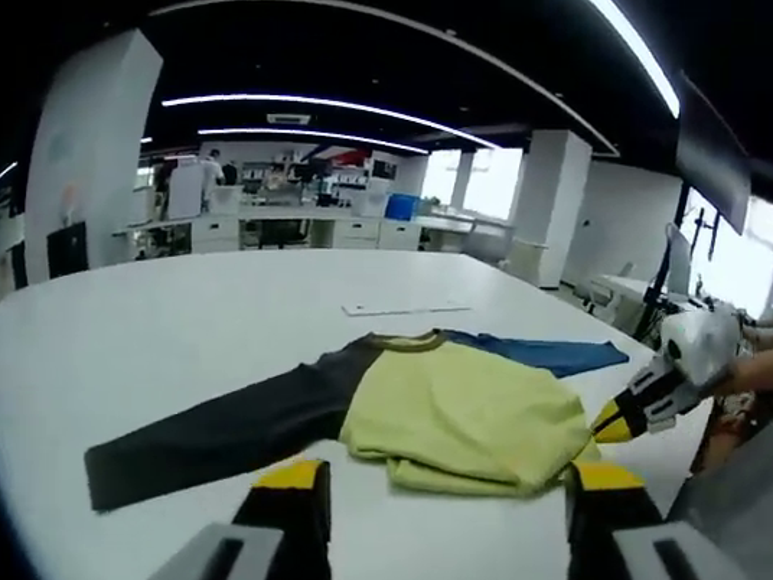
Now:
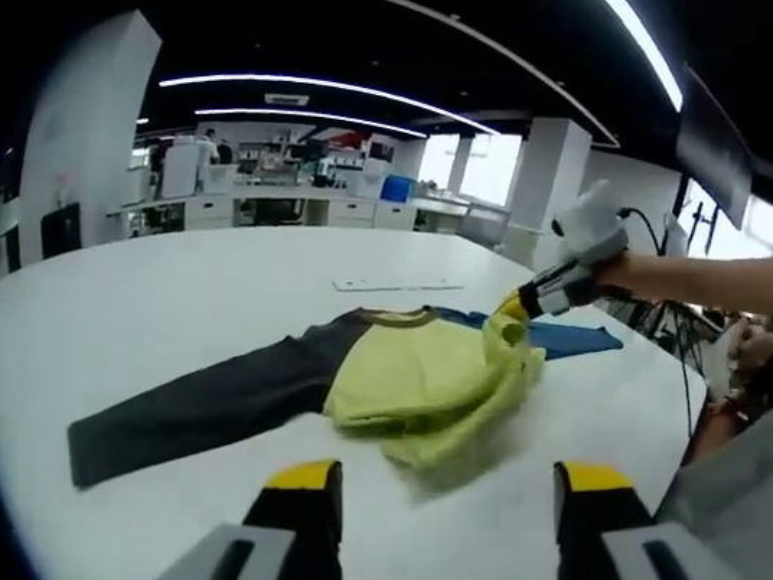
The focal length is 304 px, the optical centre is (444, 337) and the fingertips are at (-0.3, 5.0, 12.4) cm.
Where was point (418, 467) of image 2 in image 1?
[433, 488]
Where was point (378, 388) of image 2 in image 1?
[392, 414]
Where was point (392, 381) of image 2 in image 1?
[406, 406]
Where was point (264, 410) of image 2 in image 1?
[281, 437]
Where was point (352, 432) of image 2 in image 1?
[367, 457]
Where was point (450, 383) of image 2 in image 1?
[462, 406]
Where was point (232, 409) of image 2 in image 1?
[250, 436]
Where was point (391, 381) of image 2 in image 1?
[404, 406]
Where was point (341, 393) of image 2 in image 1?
[356, 419]
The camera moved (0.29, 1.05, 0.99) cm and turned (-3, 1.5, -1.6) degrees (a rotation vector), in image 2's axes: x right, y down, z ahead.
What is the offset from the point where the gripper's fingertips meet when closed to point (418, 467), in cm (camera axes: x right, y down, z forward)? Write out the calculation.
In image 1: (433, 488)
Lens distortion: small
Without the rotation = (433, 488) rotated by (3, -1.5, 1.6) degrees = (421, 468)
Parallax in x = 421 − 418 = 3 px, too small to triangulate
Depth by eye ≈ 24.4 cm
Right of the camera ≈ -2.3 cm
Down from the camera ≈ 11.1 cm
From the fingertips = (right, down, depth) − fingertips = (-2.3, 11.1, 24.4) − (-0.3, 5.0, 12.4) = (-2.0, 6.1, 12.0) cm
If I closed now, would that point be between the fingertips? no
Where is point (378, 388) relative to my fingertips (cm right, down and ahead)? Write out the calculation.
In image 1: (392, 414)
Lens distortion: small
Without the rotation = (392, 414) rotated by (3, -1.5, 1.6) degrees = (383, 396)
Parallax in y = 396 − 388 = 8 px, too small to triangulate
Depth by eye ≈ 31.8 cm
Right of the camera ≈ -7.1 cm
Down from the camera ≈ 5.5 cm
From the fingertips = (right, down, depth) − fingertips = (-7.1, 5.5, 31.8) − (-0.3, 5.0, 12.4) = (-6.8, 0.5, 19.4) cm
If I closed now, would that point be between the fingertips? no
